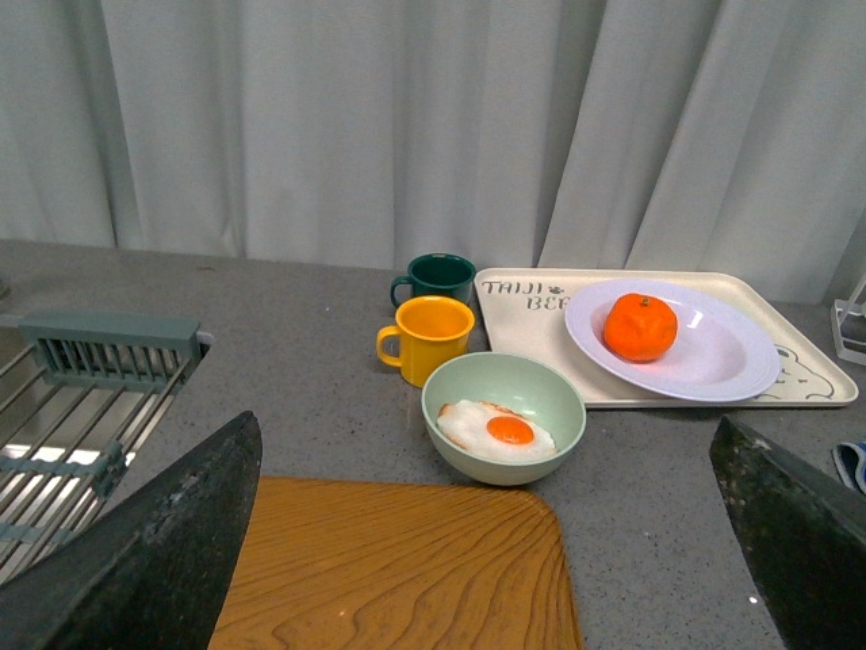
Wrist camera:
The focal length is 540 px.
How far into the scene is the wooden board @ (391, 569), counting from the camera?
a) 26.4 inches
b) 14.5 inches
b) 14.5 inches

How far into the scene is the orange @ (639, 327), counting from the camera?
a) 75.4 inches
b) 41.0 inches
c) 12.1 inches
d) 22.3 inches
d) 22.3 inches

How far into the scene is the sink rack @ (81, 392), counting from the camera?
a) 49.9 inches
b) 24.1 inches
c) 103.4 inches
b) 24.1 inches

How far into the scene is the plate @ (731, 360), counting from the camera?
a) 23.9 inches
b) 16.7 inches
a) 23.9 inches

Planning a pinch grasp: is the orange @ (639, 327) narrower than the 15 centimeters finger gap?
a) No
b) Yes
b) Yes

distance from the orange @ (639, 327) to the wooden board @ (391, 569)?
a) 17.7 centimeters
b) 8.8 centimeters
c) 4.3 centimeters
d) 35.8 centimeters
d) 35.8 centimeters

